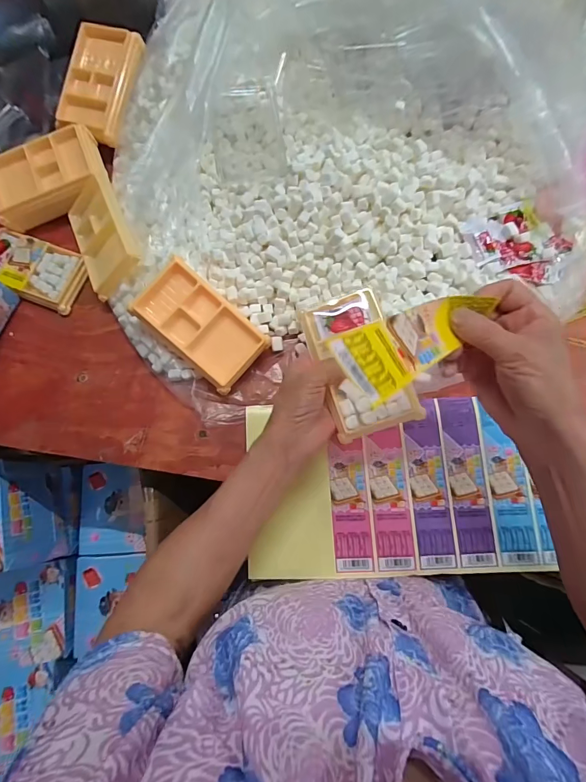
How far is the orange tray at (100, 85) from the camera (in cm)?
49.1
